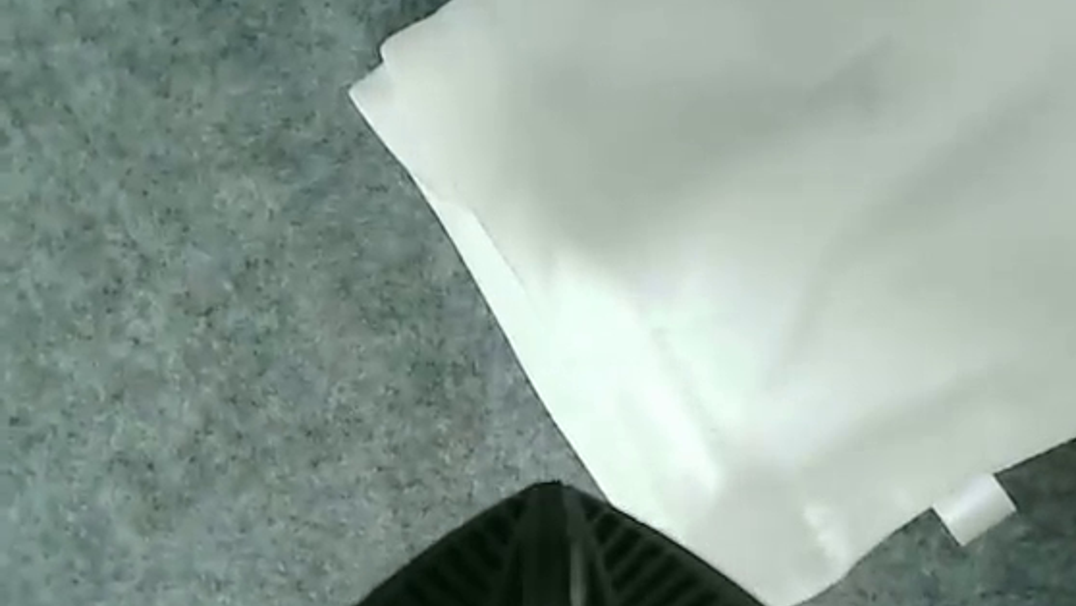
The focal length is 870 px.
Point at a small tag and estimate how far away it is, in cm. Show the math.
Position in the image: (974, 510)
Edge pixels: (947, 527), (1003, 489)
Size in the image = √((1003 − 947)² + (527 − 489)²) = 68 px
Real size ≈ 1.5 cm
Distance from the camera = focal length × real size ÷ size in the image = 870 × 1.5 ÷ 68 = 19.2 cm
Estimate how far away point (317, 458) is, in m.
0.19
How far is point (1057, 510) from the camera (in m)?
0.19
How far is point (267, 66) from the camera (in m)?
0.17
